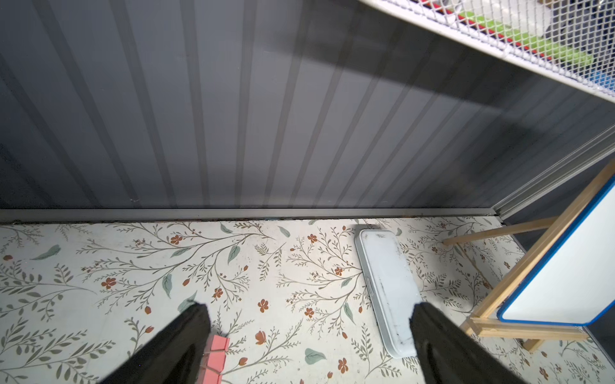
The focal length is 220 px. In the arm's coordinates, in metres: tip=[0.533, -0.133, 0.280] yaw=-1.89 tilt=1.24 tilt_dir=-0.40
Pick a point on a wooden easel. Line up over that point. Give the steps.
Wooden easel: at (479, 324)
Where the gripper would land: (258, 376)
Error right in the image ≈ 0.313 m
Error up in the image ≈ 0.057 m
Image right, in the arm's axes = (cos(yaw), sin(yaw)) = (cos(-1.89), sin(-1.89)) = (-0.314, -0.949)
Image up, in the arm's axes = (-sin(yaw), cos(yaw)) = (0.949, -0.314)
Move = error right * image right + error up * image up = 0.313 * (-0.314, -0.949) + 0.057 * (0.949, -0.314) = (-0.044, -0.315) m
New position = tip + move = (0.533, -0.133) + (-0.044, -0.315) = (0.489, -0.448) m
Length of the move = sqrt((-0.044)^2 + (-0.315)^2) = 0.318 m
Lined up before the move (within 0.02 m)? 0.318 >= 0.02, so no
